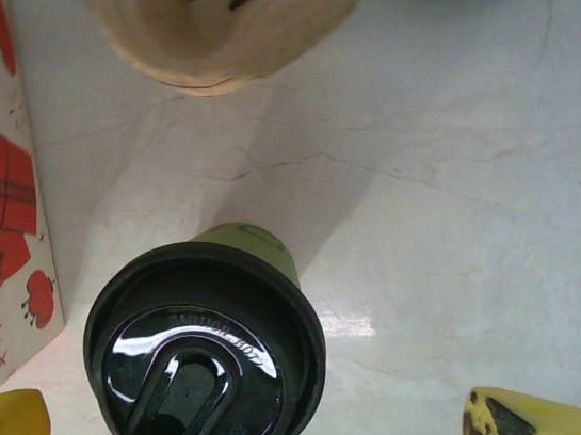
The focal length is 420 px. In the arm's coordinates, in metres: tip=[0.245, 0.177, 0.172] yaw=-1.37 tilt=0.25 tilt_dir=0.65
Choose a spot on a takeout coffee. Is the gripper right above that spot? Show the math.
Takeout coffee: at (205, 363)
Spot straight below the gripper: (267, 335)
Gap right in the image ≈ -0.021 m
Gap up in the image ≈ -0.011 m
Image right, in the arm's axes = (cos(yaw), sin(yaw)) = (cos(-1.37), sin(-1.37)) = (0.199, -0.980)
Image up, in the arm's axes = (-sin(yaw), cos(yaw)) = (0.980, 0.199)
Move = gap right * image right + gap up * image up = -0.021 * (0.199, -0.980) + (-0.011) * (0.980, 0.199) = (-0.015, 0.018) m
New position = tip + move = (0.245, 0.177) + (-0.015, 0.018) = (0.230, 0.195) m
Length of the move = sqrt((-0.015)^2 + 0.018^2) = 0.023 m
Lined up (within 0.02 m)? 0.023 >= 0.02, so no
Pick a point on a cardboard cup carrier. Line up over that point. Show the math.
Cardboard cup carrier: at (222, 37)
Spot straight below the gripper: (267, 335)
Gap right in the image ≈ -0.020 m
Gap up in the image ≈ 0.098 m
Image right, in the arm's axes = (cos(yaw), sin(yaw)) = (cos(-1.37), sin(-1.37)) = (0.199, -0.980)
Image up, in the arm's axes = (-sin(yaw), cos(yaw)) = (0.980, 0.199)
Move = gap right * image right + gap up * image up = -0.020 * (0.199, -0.980) + 0.098 * (0.980, 0.199) = (0.092, 0.039) m
New position = tip + move = (0.245, 0.177) + (0.092, 0.039) = (0.337, 0.216) m
Length of the move = sqrt(0.092^2 + 0.039^2) = 0.100 m
Lined up to begin with (within 0.02 m)? 0.100 >= 0.02, so no
